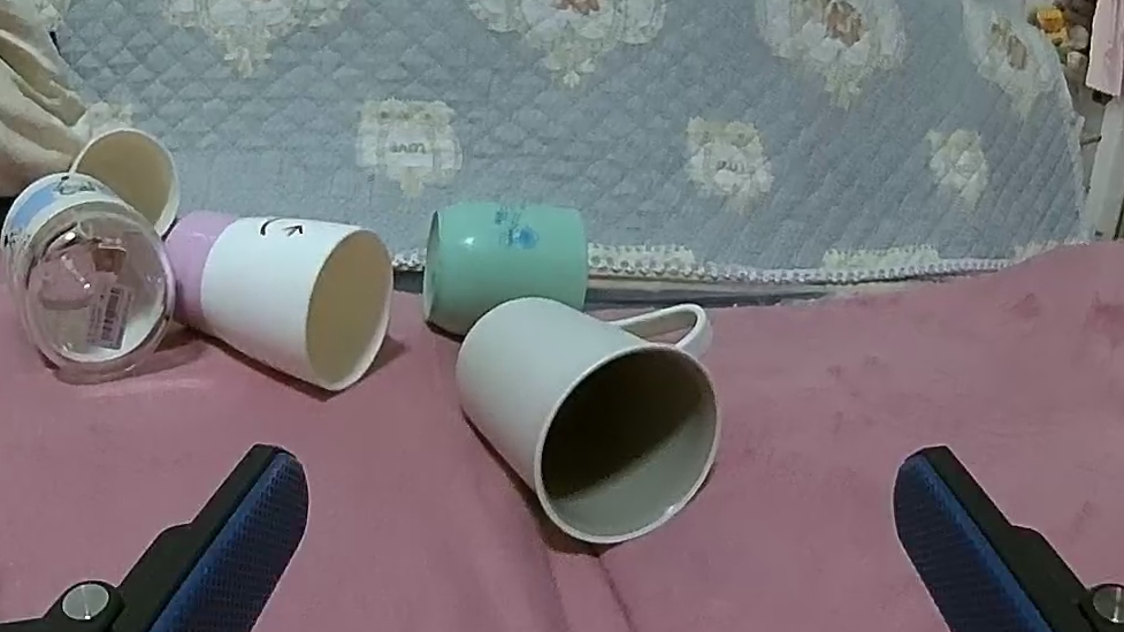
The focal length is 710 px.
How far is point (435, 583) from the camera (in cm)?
21.3
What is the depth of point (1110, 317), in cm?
48.8
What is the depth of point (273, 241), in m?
0.298
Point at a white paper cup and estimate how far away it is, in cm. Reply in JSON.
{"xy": [132, 162], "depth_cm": 39.5}
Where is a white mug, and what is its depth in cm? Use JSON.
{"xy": [292, 292], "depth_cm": 28.3}
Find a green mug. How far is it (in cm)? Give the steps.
Pixel: (484, 256)
Edges: (426, 269), (588, 269)
Apparent span = 588 - 426 = 162 px
Actual span ≈ 9.5 cm
Distance = focal length × actual span / apparent span = 710 × 9.5 / 162 = 41.6 cm
